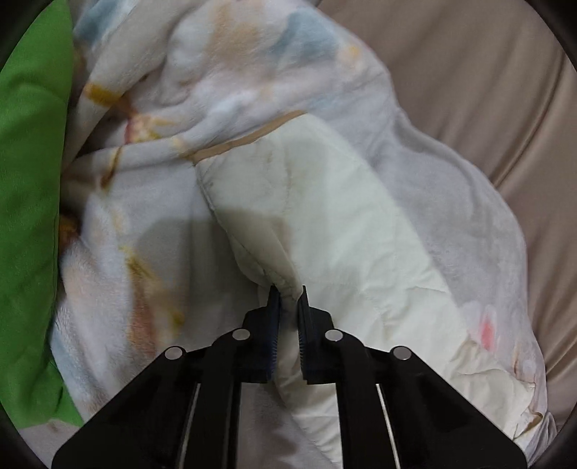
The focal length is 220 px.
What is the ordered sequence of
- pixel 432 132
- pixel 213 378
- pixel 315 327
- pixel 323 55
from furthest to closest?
pixel 432 132, pixel 323 55, pixel 315 327, pixel 213 378

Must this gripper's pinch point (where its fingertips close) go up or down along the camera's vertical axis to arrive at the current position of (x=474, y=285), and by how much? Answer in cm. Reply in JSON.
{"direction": "down", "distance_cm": 3.3}

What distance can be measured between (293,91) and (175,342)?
23.3 centimetres

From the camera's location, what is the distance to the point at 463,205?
0.24 meters

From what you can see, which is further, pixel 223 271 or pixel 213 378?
pixel 223 271

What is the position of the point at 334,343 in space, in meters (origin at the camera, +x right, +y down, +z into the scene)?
(0.017, 0.038, 0.071)

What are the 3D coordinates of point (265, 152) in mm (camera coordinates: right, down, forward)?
(-17, -61, 159)

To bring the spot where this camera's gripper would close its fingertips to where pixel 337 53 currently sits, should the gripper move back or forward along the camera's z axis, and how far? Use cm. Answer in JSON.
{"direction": "forward", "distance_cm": 4.7}

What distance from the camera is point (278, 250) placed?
12.0 centimetres

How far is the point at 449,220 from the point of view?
0.760ft

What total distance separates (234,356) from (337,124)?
240 millimetres

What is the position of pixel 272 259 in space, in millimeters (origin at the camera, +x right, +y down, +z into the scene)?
(-8, 13, 118)

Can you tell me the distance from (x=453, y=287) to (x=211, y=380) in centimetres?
26.8

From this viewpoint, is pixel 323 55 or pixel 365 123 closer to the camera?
pixel 323 55

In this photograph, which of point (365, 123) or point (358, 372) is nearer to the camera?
point (358, 372)

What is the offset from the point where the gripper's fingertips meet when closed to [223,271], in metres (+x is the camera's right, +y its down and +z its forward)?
(-0.042, -0.011, 0.011)

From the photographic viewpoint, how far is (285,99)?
0.606ft

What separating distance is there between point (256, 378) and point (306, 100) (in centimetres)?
23.2

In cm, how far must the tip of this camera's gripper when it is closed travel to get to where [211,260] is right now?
5.3

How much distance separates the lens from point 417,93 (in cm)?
27.8

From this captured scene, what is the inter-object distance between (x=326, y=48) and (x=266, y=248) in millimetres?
215

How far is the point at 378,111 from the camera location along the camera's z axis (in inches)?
9.63

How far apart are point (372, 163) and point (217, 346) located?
23.7 centimetres

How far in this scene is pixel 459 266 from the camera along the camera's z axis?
21.5 cm

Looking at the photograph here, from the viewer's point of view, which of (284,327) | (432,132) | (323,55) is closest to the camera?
(284,327)

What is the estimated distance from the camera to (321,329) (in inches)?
3.28

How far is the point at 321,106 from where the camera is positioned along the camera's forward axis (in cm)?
20.8
